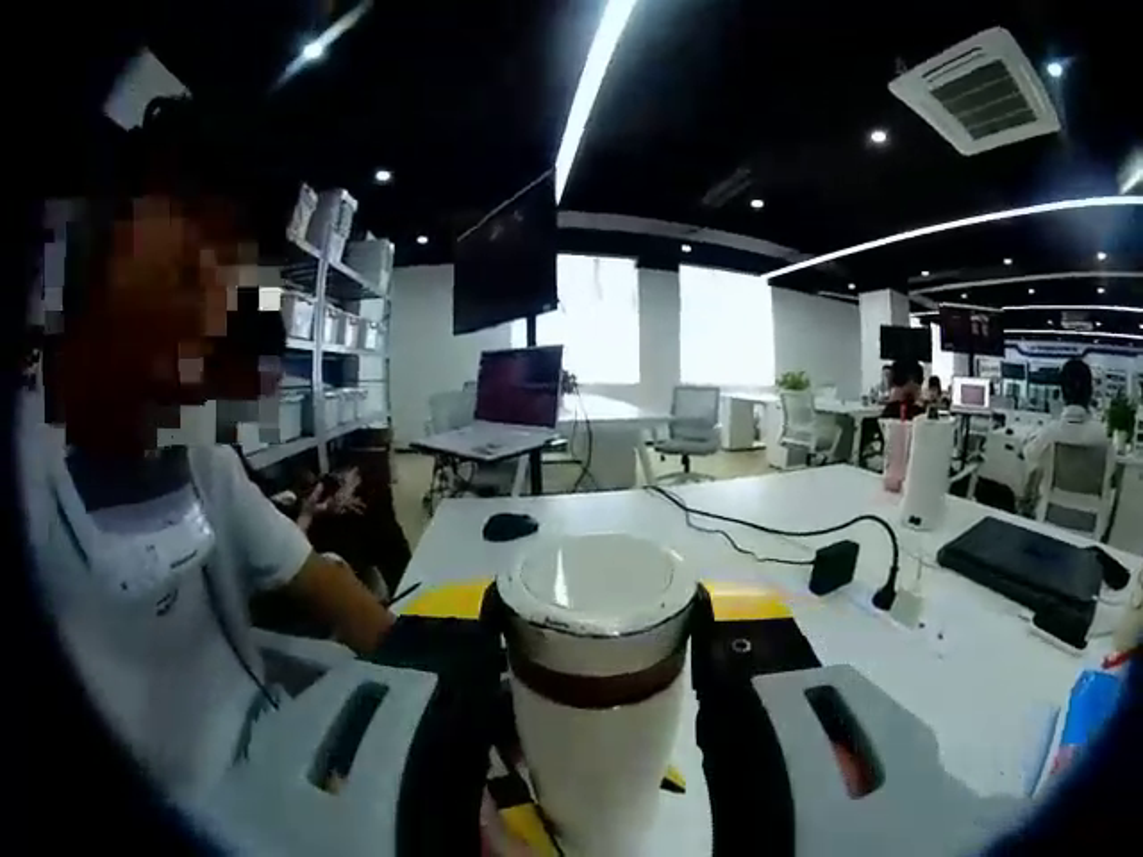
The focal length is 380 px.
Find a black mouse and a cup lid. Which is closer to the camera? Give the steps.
Black mouse: pixel (506, 525), depth ≈ 62.6 cm
Cup lid: pixel (604, 584), depth ≈ 9.6 cm
Compare the depths: 9.6 < 62.6
Answer: cup lid
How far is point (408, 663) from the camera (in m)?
0.060
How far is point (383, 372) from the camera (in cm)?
320.9
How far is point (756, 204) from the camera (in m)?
3.312
